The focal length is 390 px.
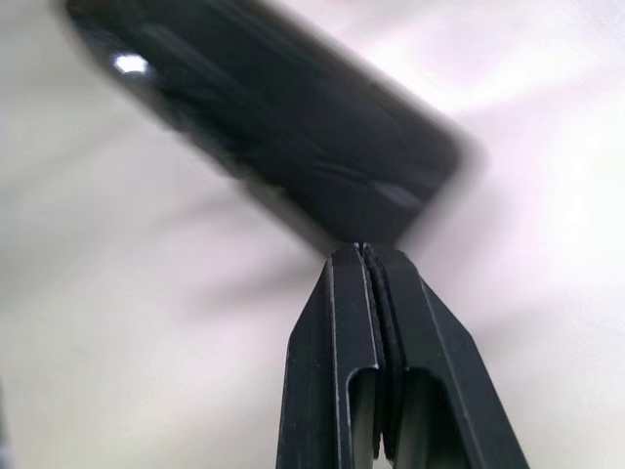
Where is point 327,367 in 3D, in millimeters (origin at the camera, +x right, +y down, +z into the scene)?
(3, 20, 59)

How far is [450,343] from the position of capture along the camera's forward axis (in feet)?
0.21

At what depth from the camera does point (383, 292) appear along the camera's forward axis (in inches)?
2.78

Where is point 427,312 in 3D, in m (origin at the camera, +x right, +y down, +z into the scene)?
(0.021, 0.014, 0.067)

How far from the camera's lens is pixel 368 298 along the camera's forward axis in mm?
70

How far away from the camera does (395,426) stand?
62 millimetres

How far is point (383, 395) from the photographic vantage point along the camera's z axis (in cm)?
6.1

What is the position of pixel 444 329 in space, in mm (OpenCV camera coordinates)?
(23, 16, 65)

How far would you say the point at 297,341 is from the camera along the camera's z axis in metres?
0.07

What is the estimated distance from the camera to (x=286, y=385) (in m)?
0.06

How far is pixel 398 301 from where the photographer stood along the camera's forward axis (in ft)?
0.22

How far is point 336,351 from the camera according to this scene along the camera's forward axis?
6.0 cm

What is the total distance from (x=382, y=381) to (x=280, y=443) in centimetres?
1.8
